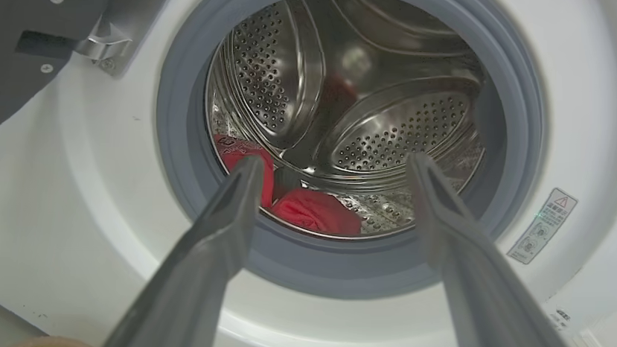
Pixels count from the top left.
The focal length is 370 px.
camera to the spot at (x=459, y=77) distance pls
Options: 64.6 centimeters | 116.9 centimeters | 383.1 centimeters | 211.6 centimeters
64.6 centimeters
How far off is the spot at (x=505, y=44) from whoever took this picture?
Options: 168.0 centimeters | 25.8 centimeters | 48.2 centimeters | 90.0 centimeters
25.8 centimeters
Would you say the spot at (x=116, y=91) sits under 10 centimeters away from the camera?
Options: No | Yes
No
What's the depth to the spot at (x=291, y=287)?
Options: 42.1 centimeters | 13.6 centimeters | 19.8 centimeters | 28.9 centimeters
42.1 centimeters
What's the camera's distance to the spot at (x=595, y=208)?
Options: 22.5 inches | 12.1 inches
12.1 inches
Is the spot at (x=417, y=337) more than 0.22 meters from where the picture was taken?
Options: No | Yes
Yes
